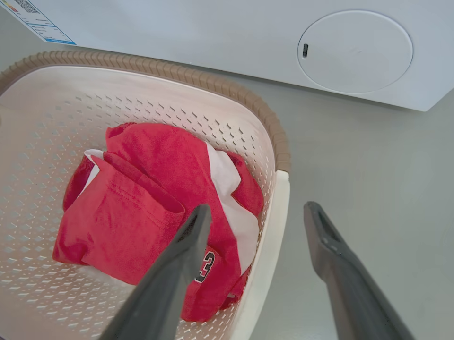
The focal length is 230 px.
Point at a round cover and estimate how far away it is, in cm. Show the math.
Location: (355, 52)
Endpoints: (297, 51), (412, 51)
Size in pixels = 412 − 297 = 115 px
True size ≈ 10.6 cm
Depth = focal length × true size ÷ size in pixels = 230 × 10.6 ÷ 115 = 21.2 cm
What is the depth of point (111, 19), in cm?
28.0
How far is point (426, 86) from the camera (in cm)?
23.6
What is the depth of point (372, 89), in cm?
26.6
